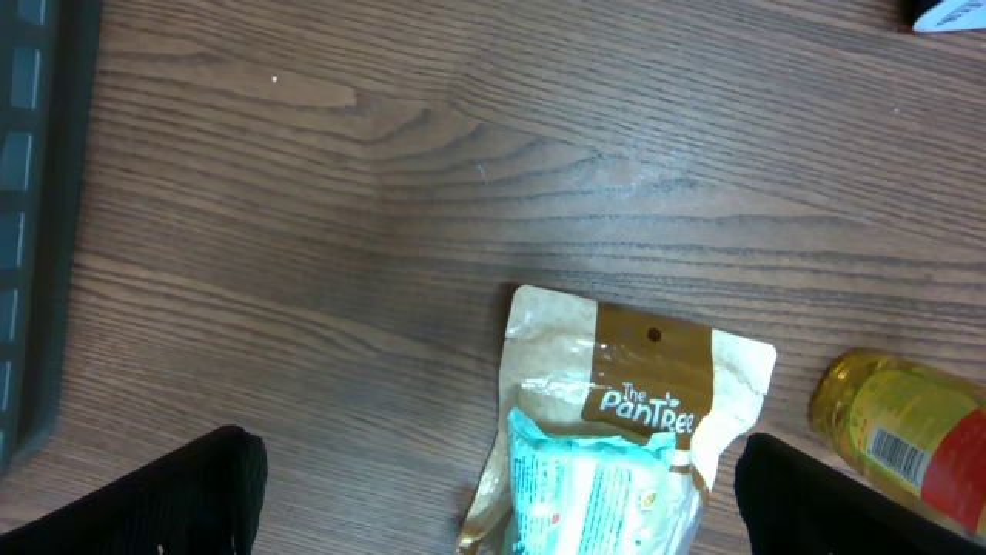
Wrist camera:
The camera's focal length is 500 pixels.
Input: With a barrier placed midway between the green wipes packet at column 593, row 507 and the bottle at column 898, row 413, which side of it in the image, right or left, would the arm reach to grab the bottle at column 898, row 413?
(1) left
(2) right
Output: (2) right
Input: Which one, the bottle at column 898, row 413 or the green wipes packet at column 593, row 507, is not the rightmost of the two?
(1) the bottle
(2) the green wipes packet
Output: (2) the green wipes packet
